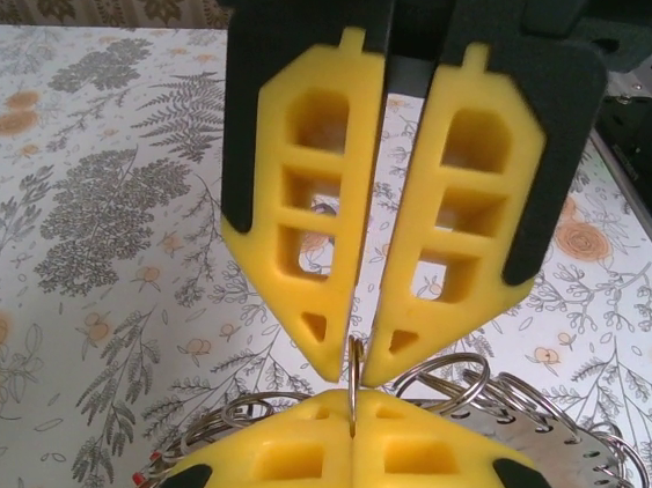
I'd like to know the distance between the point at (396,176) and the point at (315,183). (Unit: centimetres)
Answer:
29.2 cm
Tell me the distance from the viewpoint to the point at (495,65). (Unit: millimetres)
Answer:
69 mm
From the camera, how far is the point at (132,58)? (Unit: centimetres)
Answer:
51.4 cm
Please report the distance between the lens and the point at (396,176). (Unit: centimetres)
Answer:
36.9 cm
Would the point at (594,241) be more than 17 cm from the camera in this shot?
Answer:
yes
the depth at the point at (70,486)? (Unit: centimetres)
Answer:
21.6 cm
